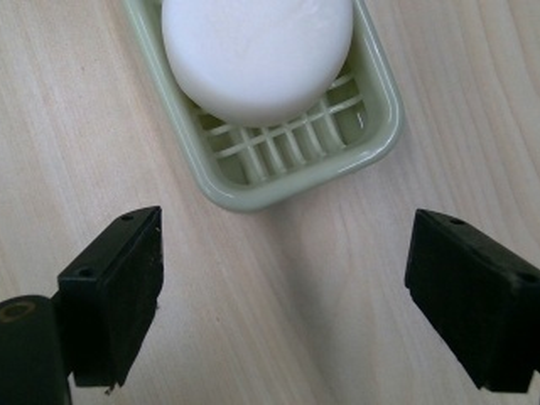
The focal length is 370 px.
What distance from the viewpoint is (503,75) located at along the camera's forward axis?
0.579 ft

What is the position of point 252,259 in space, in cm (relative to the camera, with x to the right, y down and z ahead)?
(-0.8, 2.6, 17.1)

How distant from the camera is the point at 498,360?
6.7 cm

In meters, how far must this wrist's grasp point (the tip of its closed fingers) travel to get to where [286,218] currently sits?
0.06

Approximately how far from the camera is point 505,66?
17.6cm

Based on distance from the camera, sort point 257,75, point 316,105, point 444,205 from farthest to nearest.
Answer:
point 444,205
point 316,105
point 257,75

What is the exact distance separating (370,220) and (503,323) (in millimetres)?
110

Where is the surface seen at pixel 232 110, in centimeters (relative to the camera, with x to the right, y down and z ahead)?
(-1.3, -3.1, 12.1)

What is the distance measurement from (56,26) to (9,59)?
0.090 feet

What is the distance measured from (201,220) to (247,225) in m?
0.02

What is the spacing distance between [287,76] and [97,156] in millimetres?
102

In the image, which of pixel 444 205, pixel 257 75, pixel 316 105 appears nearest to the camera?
pixel 257 75

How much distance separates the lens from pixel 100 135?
0.548ft

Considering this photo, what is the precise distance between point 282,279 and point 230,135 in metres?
0.07

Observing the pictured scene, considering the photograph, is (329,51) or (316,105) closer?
(329,51)

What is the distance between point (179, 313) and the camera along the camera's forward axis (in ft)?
0.56

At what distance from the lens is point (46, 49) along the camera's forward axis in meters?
0.17

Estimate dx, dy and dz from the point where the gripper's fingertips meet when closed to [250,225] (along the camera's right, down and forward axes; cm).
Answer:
(-1.2, 0.4, 5.8)

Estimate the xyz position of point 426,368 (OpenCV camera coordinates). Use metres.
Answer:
(0.073, 0.078, 0.176)

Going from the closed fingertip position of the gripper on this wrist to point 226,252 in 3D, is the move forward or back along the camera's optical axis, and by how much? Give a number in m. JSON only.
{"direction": "forward", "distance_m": 0.058}

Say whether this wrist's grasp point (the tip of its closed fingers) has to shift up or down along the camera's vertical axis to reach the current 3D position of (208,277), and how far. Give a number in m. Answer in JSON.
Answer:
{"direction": "down", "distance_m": 0.029}

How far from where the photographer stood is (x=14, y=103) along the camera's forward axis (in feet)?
0.54

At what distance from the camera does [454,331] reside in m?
0.08

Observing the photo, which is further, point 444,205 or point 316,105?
point 444,205

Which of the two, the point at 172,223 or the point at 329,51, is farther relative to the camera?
the point at 172,223

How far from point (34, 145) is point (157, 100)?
0.06 meters

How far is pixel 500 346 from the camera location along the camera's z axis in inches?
2.61
